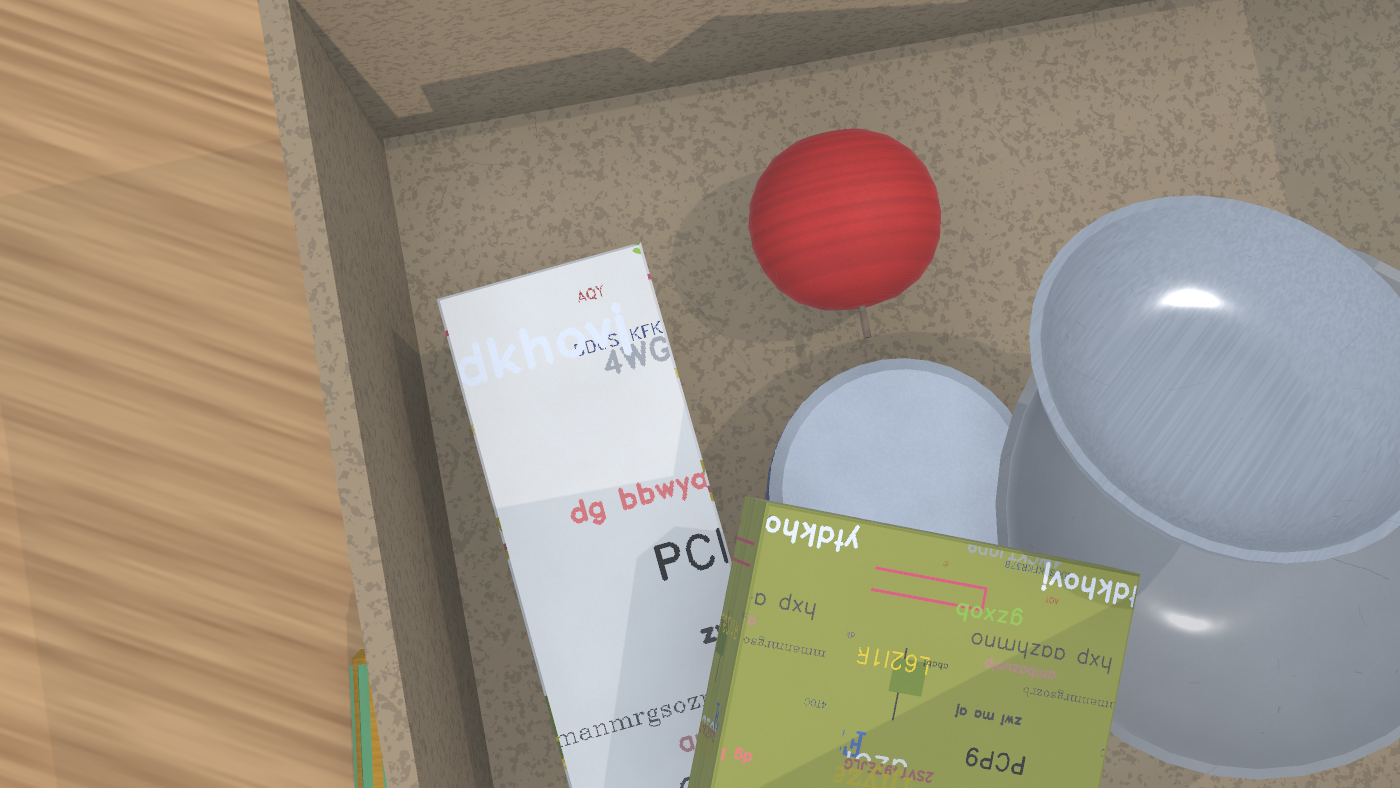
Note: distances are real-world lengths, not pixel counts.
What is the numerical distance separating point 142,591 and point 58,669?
0.037m

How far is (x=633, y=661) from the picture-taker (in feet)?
1.952

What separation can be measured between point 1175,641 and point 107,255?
0.370 metres

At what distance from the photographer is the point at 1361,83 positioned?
708 millimetres

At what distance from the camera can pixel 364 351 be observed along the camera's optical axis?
563 millimetres

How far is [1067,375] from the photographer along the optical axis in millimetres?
566

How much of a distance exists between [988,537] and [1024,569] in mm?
94

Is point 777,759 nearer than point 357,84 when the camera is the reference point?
Yes

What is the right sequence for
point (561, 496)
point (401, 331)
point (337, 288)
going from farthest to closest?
point (401, 331) > point (561, 496) > point (337, 288)

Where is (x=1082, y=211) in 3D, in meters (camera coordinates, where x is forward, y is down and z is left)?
(0.703, -0.061, -0.128)

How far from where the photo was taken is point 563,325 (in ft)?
1.987

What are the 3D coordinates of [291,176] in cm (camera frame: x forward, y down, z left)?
(53.4, -5.5, 10.4)

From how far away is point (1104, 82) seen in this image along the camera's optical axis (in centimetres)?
70.8

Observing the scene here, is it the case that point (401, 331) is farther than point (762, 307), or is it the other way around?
point (762, 307)

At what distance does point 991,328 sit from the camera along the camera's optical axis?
69.9cm

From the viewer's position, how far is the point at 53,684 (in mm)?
688

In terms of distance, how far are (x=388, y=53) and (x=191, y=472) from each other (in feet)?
0.557
